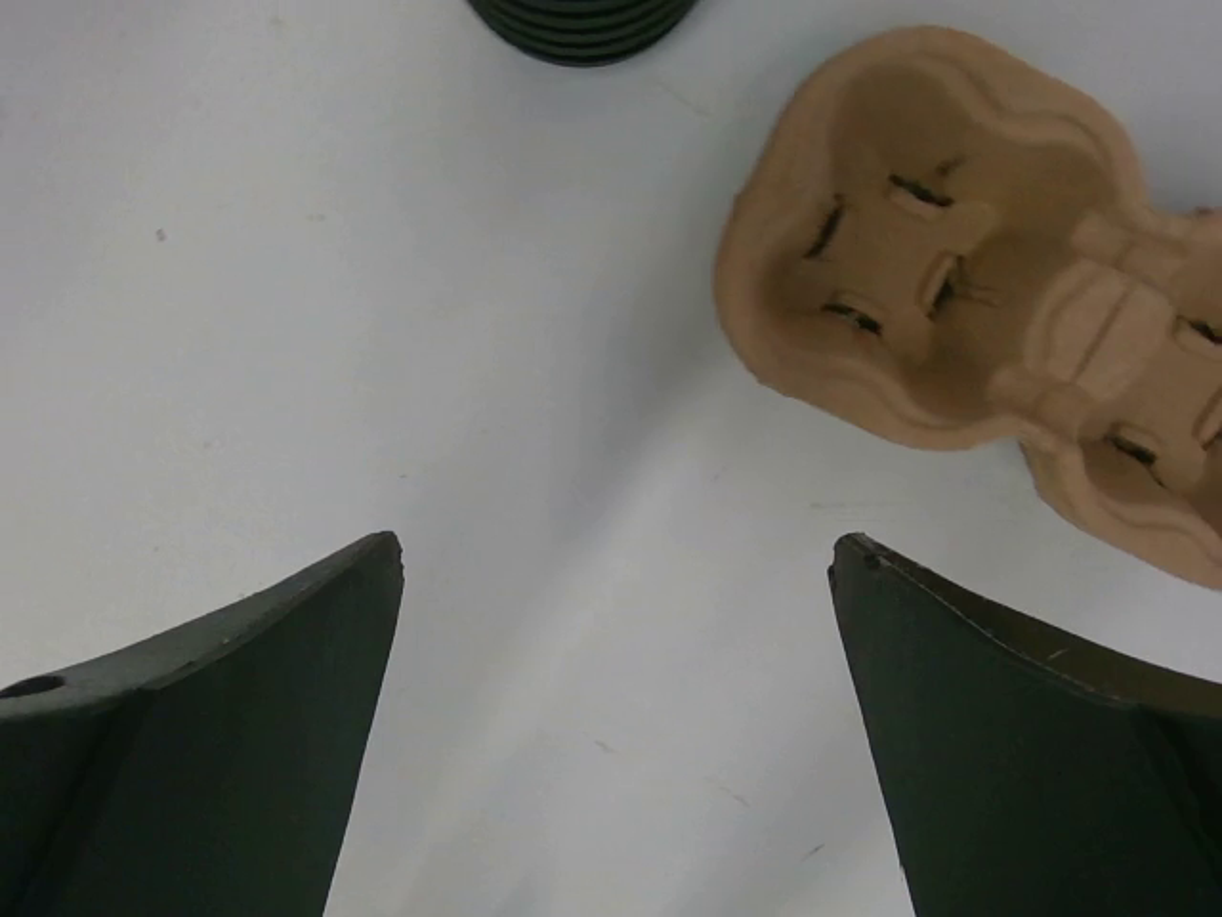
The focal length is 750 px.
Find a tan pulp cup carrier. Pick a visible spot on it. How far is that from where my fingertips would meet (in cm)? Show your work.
Where the fingertips would meet: at (613, 547), depth ≈ 14.9 cm
Tan pulp cup carrier: at (951, 268), depth ≈ 24.7 cm
Forward = object depth − fingertip depth = 24.7 − 14.9 = 9.8 cm
Right of the fingertips ≈ 11.2 cm
Down from the fingertips ≈ -8.1 cm
Straight-line distance = √(forward² + right² + down²) = √(9.8² + 11.2² + (-8.1)²) = 16.9 cm
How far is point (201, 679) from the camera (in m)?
0.080
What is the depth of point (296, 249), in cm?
27.5
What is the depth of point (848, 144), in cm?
22.6
